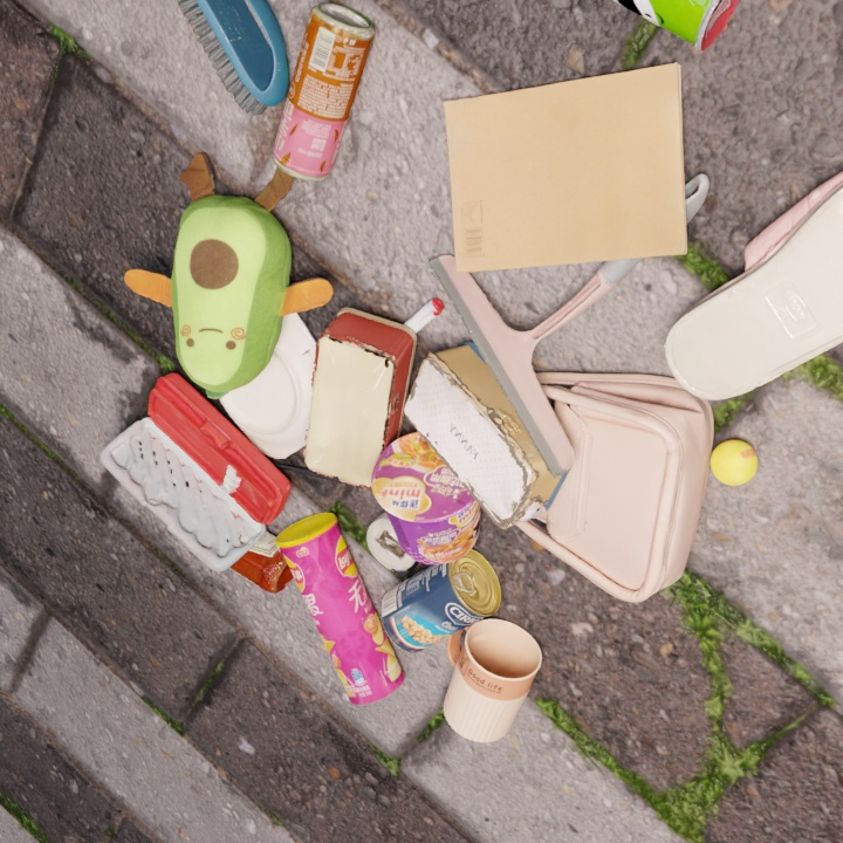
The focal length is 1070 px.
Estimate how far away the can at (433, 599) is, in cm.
112.5
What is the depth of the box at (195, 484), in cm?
119.3
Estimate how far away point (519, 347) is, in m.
0.90
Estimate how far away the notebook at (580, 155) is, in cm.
89.6
